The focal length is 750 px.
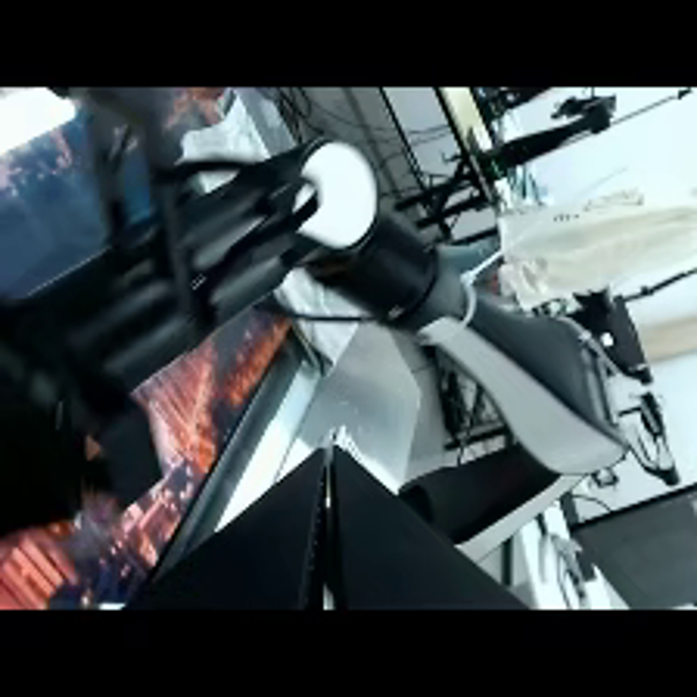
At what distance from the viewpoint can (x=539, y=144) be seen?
241.4 cm

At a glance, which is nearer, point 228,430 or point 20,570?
point 20,570

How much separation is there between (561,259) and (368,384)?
1229mm

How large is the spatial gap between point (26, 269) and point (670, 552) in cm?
151.5

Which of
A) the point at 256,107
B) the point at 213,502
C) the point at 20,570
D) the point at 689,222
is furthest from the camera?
the point at 689,222

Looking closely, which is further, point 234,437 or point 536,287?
point 536,287

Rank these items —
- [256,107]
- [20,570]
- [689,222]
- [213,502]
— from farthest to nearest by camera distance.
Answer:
[689,222] → [256,107] → [213,502] → [20,570]

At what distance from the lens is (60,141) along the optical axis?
63.3 centimetres

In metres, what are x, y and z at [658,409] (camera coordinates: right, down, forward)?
(1.353, 0.199, 3.033)

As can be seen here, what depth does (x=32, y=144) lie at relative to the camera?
60.4 cm

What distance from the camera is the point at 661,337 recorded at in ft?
15.319

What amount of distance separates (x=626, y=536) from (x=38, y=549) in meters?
1.344

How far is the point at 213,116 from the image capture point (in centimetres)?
88.1

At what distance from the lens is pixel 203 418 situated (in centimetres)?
71.3

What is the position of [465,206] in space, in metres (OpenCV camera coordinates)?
(0.480, -0.527, 2.561)

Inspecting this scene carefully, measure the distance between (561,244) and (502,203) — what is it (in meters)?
0.506

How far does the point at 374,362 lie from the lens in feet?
3.763

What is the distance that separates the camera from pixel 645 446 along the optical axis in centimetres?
297.7

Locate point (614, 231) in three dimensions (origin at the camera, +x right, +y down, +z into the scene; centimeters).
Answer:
(82.0, -36.5, 211.5)

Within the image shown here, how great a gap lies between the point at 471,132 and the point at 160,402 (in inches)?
84.05

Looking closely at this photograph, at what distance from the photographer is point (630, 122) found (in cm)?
427.0

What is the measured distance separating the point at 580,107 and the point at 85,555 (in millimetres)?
2436

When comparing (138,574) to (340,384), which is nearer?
(138,574)
